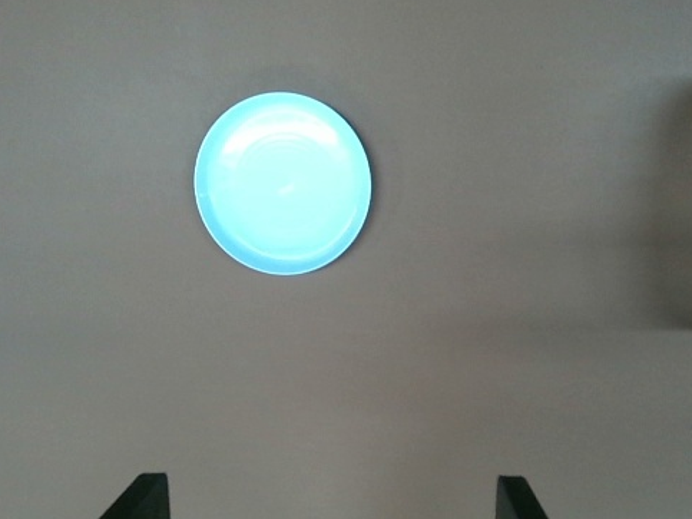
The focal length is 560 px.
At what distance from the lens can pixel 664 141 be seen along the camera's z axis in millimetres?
550

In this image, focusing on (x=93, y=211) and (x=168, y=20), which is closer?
(x=168, y=20)

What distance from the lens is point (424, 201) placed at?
0.586 metres

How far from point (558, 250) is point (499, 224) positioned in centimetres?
6.8

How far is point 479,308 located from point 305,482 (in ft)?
0.965

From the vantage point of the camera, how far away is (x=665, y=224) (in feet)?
1.843

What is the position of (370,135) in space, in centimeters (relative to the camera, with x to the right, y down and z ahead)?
(2.6, -12.7, 58.2)

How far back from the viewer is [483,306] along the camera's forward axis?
59.6 centimetres

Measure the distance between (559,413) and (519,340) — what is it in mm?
99

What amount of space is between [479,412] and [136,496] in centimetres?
53.7

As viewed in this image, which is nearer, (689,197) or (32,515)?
(689,197)

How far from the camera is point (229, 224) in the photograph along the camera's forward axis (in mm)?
607

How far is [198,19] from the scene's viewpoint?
584 millimetres

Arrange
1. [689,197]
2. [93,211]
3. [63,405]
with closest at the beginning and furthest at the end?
[689,197] → [93,211] → [63,405]

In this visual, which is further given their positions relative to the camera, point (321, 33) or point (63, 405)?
point (63, 405)

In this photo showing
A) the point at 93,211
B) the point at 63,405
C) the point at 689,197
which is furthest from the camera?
the point at 63,405

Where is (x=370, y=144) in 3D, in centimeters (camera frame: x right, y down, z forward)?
(2.6, -11.8, 58.4)

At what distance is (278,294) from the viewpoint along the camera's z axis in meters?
0.620

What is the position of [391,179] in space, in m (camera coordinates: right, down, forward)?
(0.048, -0.082, 0.587)

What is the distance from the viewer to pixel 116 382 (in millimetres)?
660

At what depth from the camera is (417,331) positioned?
60.9 cm

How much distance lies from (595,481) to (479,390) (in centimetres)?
17.6

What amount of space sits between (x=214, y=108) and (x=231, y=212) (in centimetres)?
10.9
